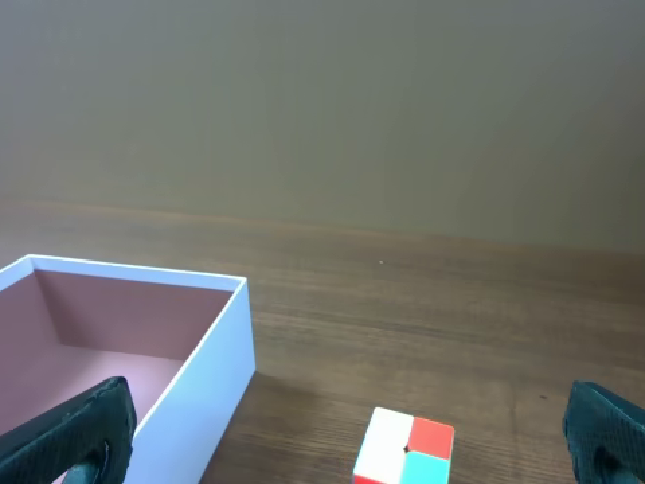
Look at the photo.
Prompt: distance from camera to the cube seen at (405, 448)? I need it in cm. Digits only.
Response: 24.7

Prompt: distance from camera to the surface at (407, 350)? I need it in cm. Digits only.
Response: 39.6

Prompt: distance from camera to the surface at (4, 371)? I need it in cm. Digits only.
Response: 35.5

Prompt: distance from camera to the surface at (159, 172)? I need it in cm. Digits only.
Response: 67.6

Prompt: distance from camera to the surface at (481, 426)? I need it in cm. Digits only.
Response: 31.7

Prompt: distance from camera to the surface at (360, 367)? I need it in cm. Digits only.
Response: 37.7

